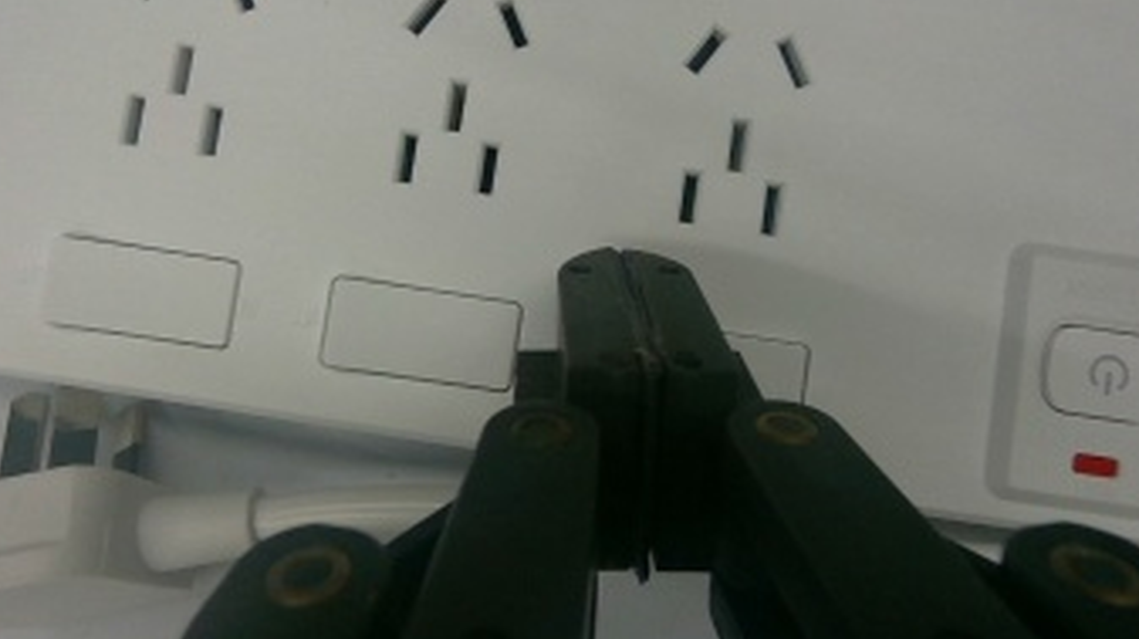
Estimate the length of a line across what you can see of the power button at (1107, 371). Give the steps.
Actual size: about 1.3 cm
Edges: (1102, 418), (1113, 331)
Apparent size = sqrt((1113 - 1102)^2 + (418 - 331)^2) = 88 px
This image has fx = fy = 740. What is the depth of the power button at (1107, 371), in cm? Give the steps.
Depth = focal length * actual size / apparent size = 740 * 1.3 / 88 = 10.9 cm
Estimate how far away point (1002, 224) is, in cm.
11.2
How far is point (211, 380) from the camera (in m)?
0.113
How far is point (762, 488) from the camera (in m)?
0.064
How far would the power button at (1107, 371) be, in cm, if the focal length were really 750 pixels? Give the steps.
Depth = focal length * actual size / apparent size = 750 * 1.3 / 88 = 11.1 cm
